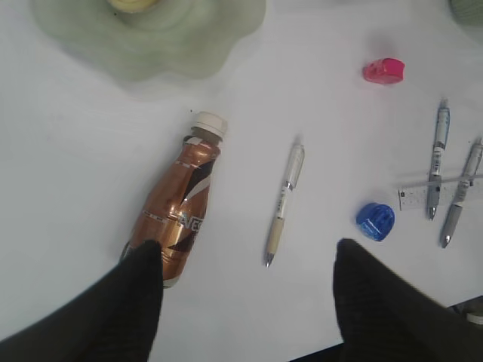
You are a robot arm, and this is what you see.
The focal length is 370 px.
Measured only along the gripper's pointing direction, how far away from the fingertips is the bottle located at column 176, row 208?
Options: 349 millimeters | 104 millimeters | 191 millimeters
191 millimeters
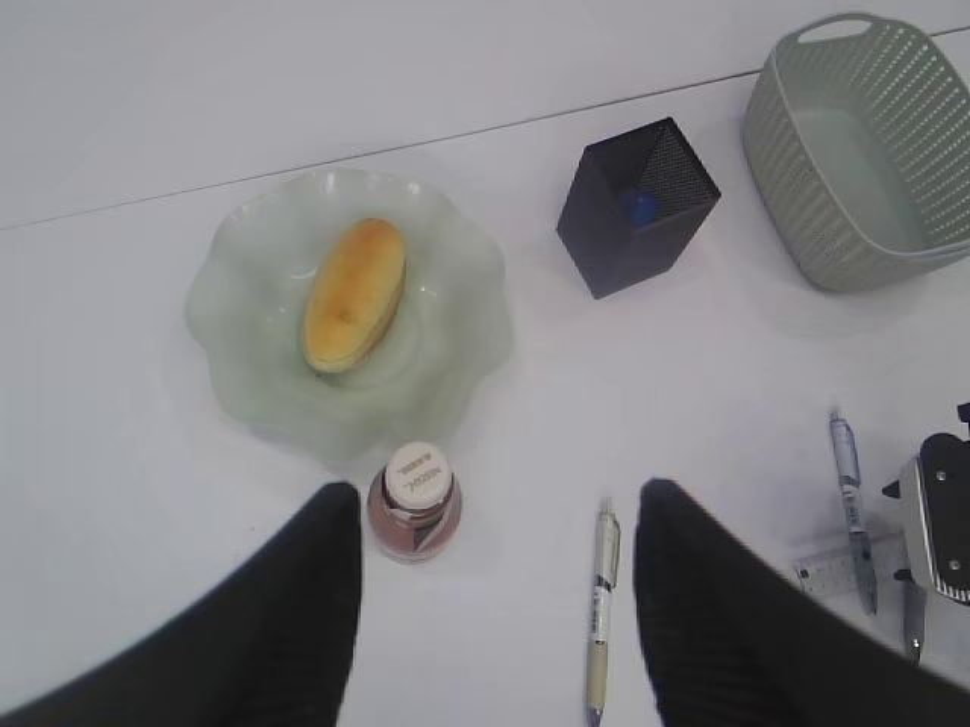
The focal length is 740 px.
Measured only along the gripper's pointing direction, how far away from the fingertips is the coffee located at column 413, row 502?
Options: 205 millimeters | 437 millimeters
205 millimeters
